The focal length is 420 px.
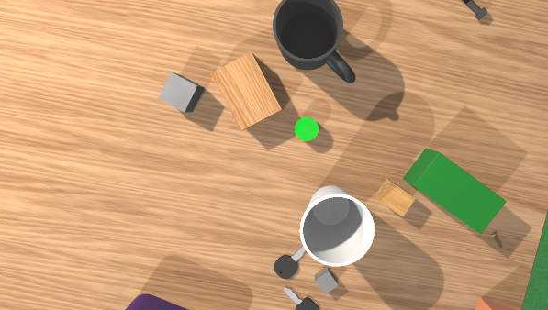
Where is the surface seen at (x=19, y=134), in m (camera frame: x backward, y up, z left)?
(-0.529, 0.024, 0.299)

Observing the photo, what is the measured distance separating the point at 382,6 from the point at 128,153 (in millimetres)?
345

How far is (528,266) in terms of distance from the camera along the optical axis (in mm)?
498

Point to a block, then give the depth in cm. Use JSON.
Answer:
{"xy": [395, 197], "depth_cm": 47.3}

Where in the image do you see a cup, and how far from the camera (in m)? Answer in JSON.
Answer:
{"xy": [336, 227], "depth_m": 0.496}

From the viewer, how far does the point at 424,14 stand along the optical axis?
478 mm

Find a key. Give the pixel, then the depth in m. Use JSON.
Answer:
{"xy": [288, 264], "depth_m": 0.518}

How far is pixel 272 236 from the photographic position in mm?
519

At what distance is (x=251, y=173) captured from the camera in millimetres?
513

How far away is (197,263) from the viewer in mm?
530

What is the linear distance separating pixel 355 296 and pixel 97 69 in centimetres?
41.4

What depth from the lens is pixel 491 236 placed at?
496mm

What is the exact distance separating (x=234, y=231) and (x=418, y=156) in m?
0.242

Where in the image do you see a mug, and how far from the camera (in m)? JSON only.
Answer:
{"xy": [310, 32], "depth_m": 0.486}

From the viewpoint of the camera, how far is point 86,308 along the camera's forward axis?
547 millimetres

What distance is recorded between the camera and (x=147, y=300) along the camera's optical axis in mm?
523

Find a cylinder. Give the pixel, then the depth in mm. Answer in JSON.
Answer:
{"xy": [306, 128], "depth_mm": 480}

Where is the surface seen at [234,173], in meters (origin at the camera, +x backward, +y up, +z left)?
(-0.514, -0.023, 0.047)
